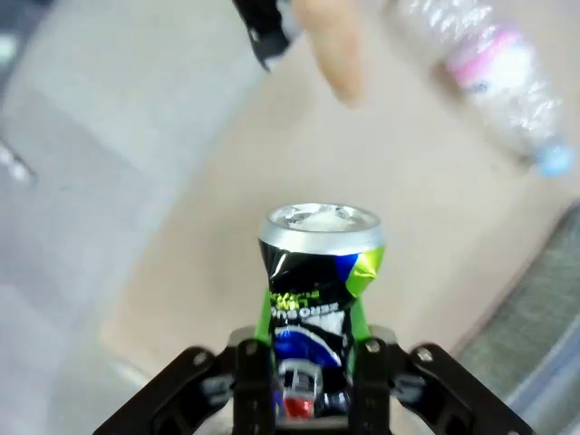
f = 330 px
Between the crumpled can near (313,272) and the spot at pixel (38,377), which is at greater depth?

The spot at pixel (38,377)

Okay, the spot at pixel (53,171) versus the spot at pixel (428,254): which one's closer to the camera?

The spot at pixel (428,254)

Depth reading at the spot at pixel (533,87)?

Around 165 mm

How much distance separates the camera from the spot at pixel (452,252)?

Around 237 mm

